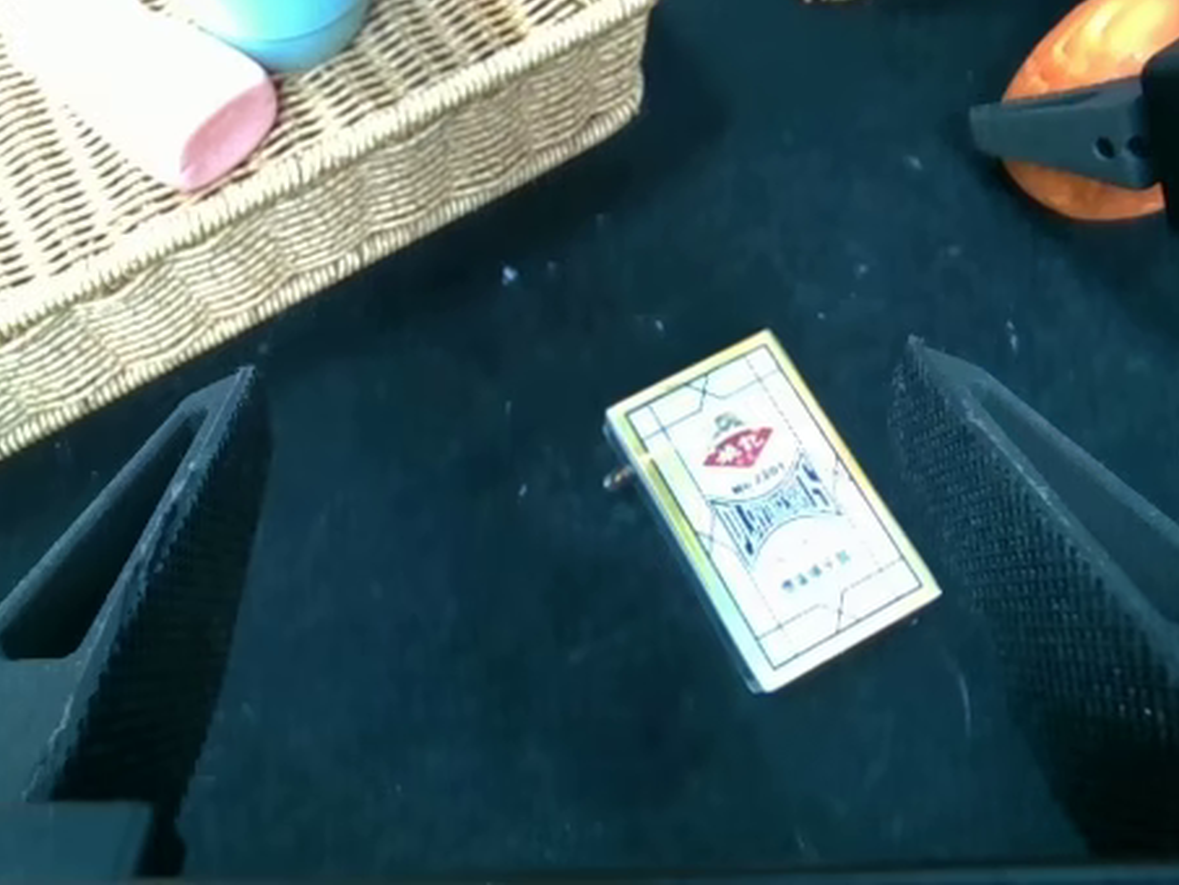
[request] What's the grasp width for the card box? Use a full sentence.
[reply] The card box is approximately 6.2 centimetres in width.
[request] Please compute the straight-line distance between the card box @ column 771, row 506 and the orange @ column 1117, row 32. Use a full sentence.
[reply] Measured point to point, the card box and the orange are 18.1 centimetres apart.
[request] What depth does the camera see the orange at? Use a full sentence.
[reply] In camera coordinates, the orange has a depth of 25.7 centimetres.
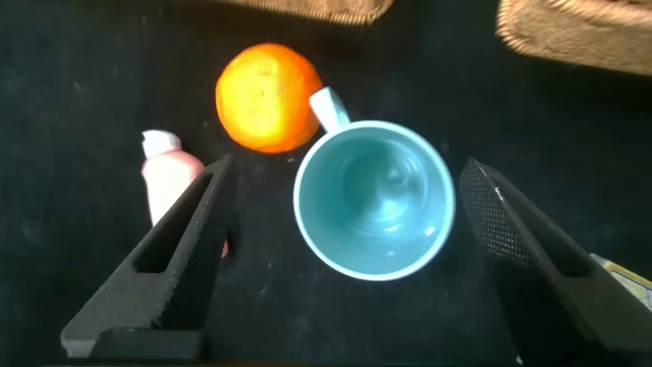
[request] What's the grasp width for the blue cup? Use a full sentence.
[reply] The blue cup is approximately 7.9 centimetres in width.
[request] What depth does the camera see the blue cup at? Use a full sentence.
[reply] In camera coordinates, the blue cup has a depth of 24.4 centimetres.
